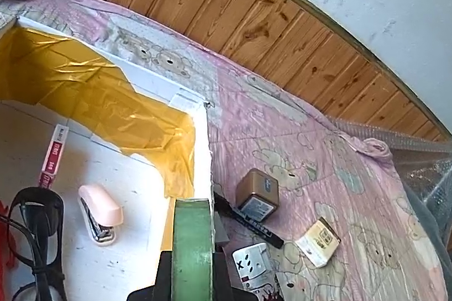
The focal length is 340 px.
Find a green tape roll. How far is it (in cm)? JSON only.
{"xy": [192, 219], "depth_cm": 10.1}
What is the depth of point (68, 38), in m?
0.303
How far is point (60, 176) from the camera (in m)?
0.346
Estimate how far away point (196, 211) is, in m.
0.103
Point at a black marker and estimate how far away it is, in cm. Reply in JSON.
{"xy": [223, 207], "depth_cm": 43.9}
